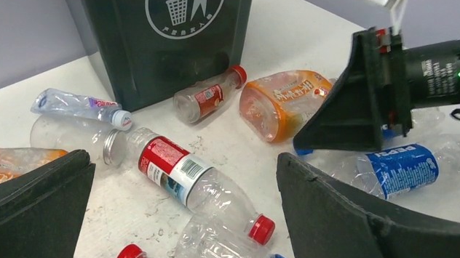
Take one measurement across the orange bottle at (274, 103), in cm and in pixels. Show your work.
True size ≈ 14.0 cm
Edges: (252, 129), (305, 70)
Apparent size = √((305 - 252)² + (129 - 70)²) = 79 px
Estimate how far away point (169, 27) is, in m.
0.465
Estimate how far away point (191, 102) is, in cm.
49.8
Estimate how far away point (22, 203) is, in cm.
9.0
